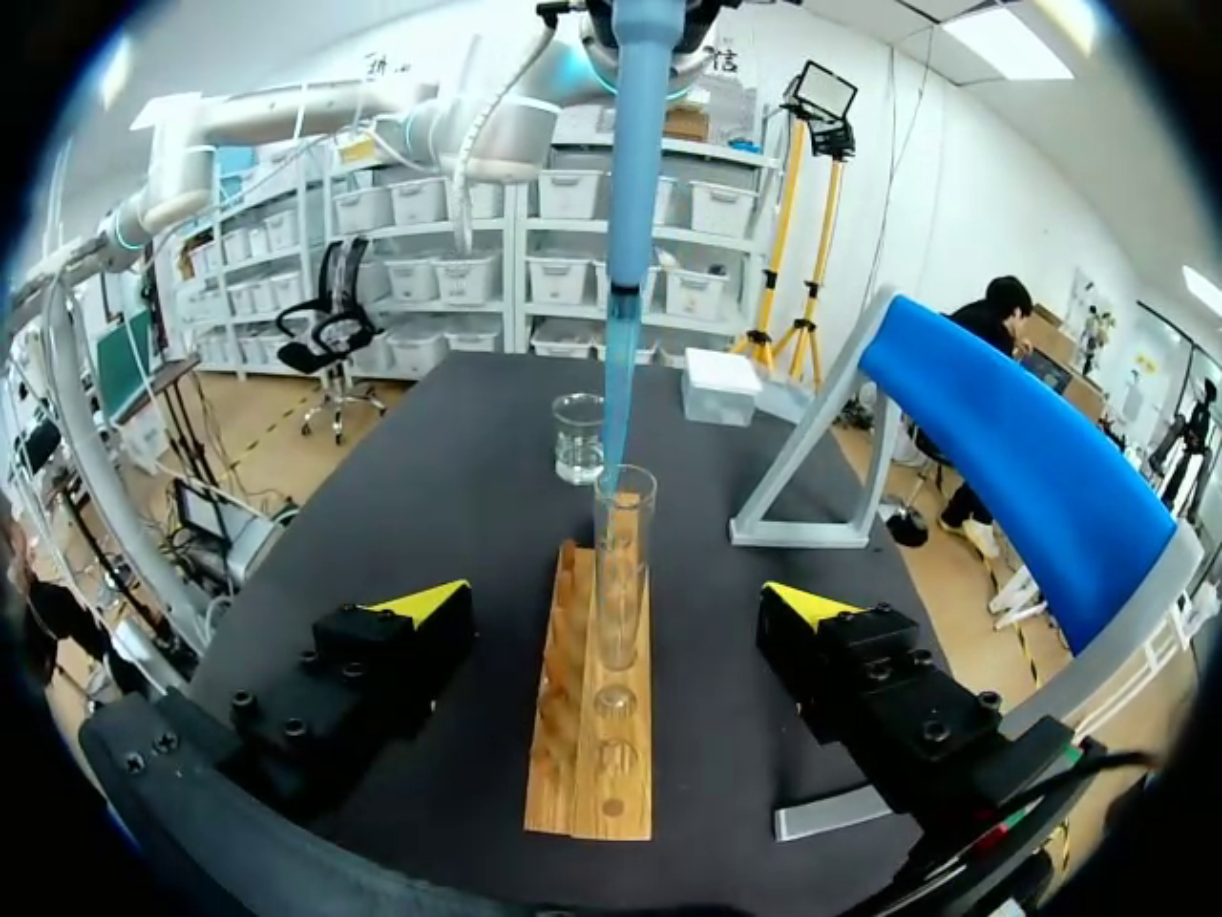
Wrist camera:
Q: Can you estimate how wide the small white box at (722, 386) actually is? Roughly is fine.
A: 11 cm
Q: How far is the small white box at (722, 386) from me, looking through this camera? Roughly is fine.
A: 55 cm
